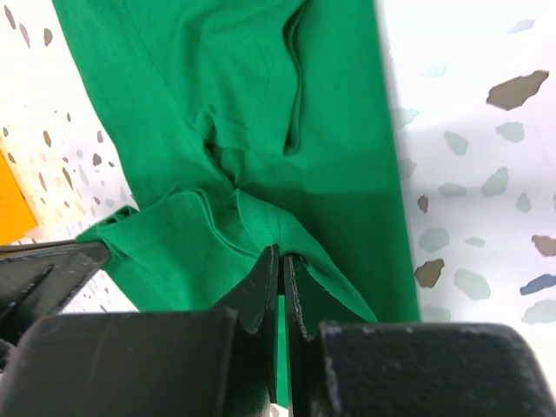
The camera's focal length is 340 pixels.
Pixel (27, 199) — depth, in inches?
Approximately 18.4 in.
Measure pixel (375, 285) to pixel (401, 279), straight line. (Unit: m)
Looks like 0.016 m.
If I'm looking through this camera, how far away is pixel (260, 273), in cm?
Pixel (260, 273) sits about 10.9 cm away.
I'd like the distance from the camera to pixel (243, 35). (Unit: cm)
The camera is 17.0 cm from pixel (243, 35).
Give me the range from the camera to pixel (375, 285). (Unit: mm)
It's about 192 mm away.
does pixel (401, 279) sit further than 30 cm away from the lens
no
